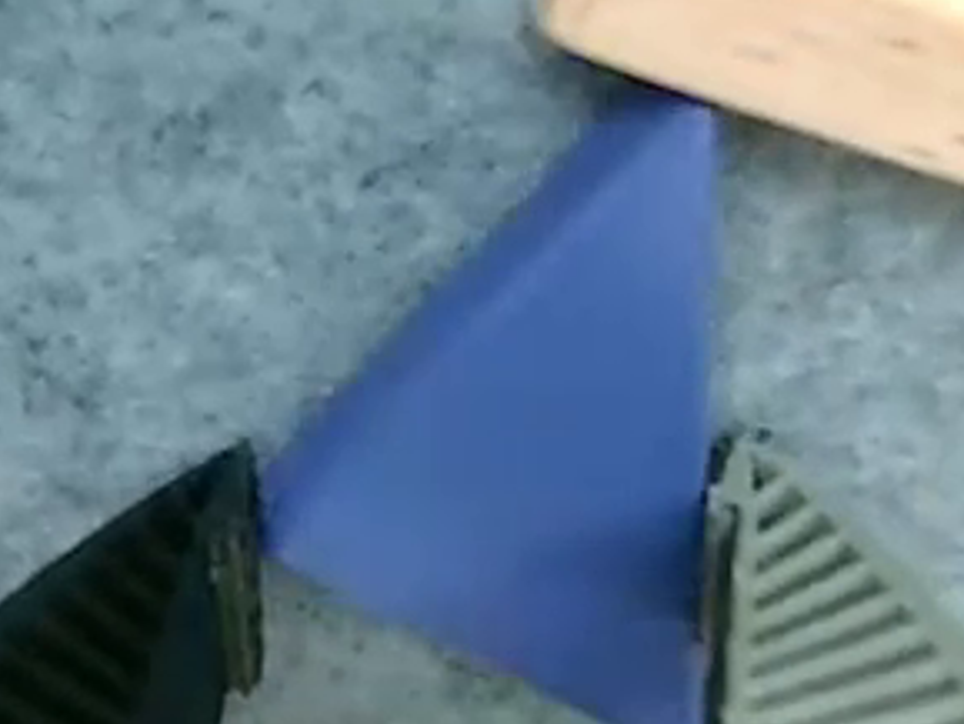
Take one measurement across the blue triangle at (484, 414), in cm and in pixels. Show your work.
Physical span: about 2.9 cm
Edges: (325, 406), (712, 427)
Apparent span = sqrt((712 - 325)^2 + (427 - 406)^2) = 388 px
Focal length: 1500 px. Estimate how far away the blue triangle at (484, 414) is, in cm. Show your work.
Depth = focal length * physical span / apparent span = 1500 * 2.9 / 388 = 11.2 cm
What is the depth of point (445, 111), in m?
0.102
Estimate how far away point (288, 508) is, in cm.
11.6
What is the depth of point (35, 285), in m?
0.109
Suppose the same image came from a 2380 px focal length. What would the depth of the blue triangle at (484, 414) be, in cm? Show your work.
Depth = focal length * physical span / apparent span = 2380 * 2.9 / 388 = 17.8 cm
